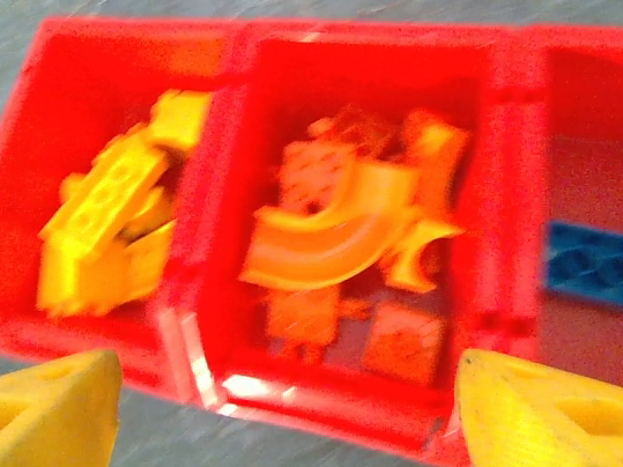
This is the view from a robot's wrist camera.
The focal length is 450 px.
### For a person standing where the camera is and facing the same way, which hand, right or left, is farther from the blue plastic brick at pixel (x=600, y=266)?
left

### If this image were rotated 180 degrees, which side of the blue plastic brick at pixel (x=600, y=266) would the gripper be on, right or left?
right

